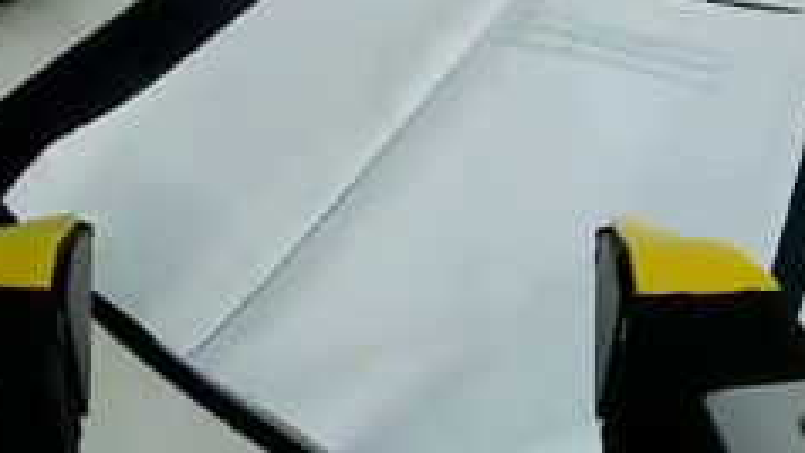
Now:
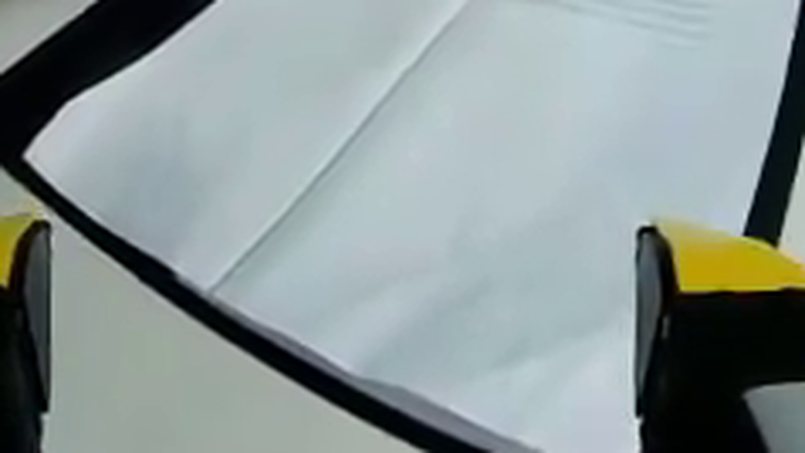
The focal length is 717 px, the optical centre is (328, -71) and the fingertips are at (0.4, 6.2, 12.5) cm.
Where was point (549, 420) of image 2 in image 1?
out of view
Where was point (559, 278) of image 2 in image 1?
[564, 351]
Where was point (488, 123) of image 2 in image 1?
[493, 180]
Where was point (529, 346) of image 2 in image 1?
[533, 429]
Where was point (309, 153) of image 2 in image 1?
[300, 209]
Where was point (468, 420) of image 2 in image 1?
out of view
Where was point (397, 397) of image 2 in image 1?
out of view
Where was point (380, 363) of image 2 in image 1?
[370, 445]
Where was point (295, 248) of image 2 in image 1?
[283, 312]
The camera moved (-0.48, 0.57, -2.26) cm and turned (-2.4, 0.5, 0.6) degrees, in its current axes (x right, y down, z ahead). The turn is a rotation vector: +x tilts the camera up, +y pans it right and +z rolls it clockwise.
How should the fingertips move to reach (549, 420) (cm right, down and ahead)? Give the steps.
Match in image 1: out of view, so can't triangulate
Estimated depth ~ 18.0 cm
Right of the camera ~ 7.0 cm
Down from the camera ~ 15.6 cm
From the fingertips = (right, down, depth) - fingertips = (7.0, 15.6, 18.0) - (0.4, 6.2, 12.5) = (6.6, 9.4, 5.5) cm
Between the fingers? no
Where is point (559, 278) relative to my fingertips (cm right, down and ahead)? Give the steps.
Match in image 1: (564, 351)
Lens distortion: too large to triangulate
Estimated depth ~ 23.4 cm
Right of the camera ~ 8.6 cm
Down from the camera ~ 13.0 cm
From the fingertips = (right, down, depth) - fingertips = (8.6, 13.0, 23.4) - (0.4, 6.2, 12.5) = (8.2, 6.8, 10.9) cm
Between the fingers? no
